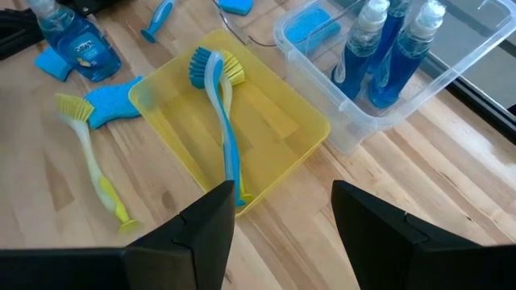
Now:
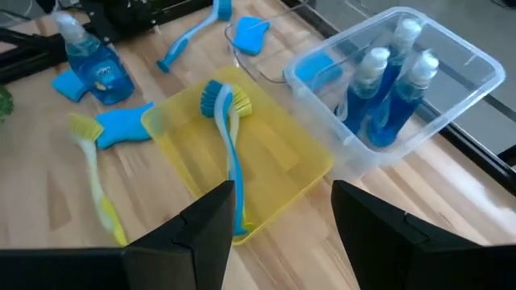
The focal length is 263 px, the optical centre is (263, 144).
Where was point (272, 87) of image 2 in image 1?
[262, 51]
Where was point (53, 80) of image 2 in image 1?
[36, 58]
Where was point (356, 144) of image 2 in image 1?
[353, 109]
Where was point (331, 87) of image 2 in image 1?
[328, 45]
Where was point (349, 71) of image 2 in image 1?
[348, 26]
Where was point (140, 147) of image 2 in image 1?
[133, 123]
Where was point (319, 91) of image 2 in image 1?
[315, 51]
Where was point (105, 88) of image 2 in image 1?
[89, 64]
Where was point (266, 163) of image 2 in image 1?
[262, 132]
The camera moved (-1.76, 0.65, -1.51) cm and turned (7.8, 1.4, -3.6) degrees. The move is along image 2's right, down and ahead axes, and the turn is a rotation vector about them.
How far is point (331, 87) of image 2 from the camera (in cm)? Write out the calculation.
Match in image 1: (328, 45)
Lens distortion: small
Without the rotation = (328, 45) rotated by (-7.8, -1.4, 3.6) degrees = (324, 88)
Disparity in x = 324 − 331 = -7 px, too small to triangulate
Depth ≈ 52.1 cm
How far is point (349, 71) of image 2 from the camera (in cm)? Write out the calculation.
Match in image 1: (348, 26)
Lens distortion: small
Without the rotation = (348, 26) rotated by (-7.8, -1.4, 3.6) degrees = (343, 72)
Disparity in x = 343 − 349 = -6 px, too small to triangulate
Depth ≈ 54.2 cm
